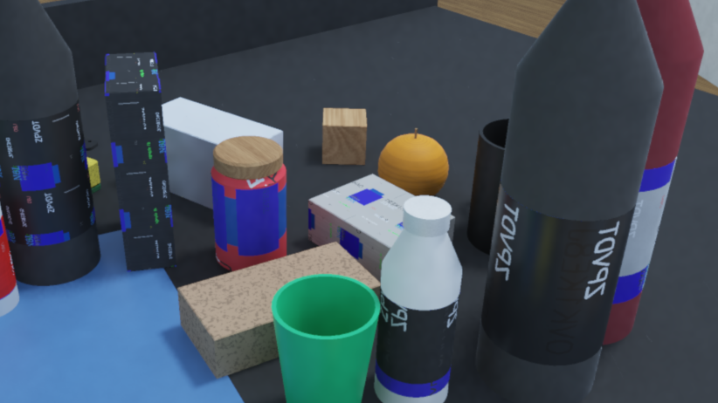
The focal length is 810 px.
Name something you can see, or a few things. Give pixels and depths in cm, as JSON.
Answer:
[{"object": "box", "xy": [140, 160], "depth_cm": 64.9}, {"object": "cup", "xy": [324, 361], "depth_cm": 49.6}, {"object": "bottle", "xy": [417, 310], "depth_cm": 51.8}, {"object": "jar", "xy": [249, 201], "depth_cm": 65.8}]

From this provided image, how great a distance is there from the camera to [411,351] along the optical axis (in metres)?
0.54

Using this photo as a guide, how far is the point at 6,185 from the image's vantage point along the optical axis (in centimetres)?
62.9

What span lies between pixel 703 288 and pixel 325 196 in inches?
13.54

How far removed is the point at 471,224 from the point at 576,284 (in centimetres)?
24.1

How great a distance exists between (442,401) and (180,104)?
0.43m

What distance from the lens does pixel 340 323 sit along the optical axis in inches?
21.82

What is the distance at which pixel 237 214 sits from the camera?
26.15 inches

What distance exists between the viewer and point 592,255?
1.668 ft

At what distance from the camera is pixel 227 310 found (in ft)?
1.95

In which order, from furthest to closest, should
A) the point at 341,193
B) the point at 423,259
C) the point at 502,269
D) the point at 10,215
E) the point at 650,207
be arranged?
the point at 341,193 > the point at 10,215 > the point at 650,207 > the point at 502,269 > the point at 423,259

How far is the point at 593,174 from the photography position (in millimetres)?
479

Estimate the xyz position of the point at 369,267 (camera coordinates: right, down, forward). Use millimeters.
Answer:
(9, 57, 697)

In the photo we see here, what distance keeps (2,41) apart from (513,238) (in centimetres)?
38.6

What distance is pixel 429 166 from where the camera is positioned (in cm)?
78.7

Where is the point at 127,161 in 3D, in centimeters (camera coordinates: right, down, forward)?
(-18.5, -3.2, 64.7)

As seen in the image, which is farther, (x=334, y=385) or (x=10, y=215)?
(x=10, y=215)

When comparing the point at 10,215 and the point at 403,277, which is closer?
the point at 403,277
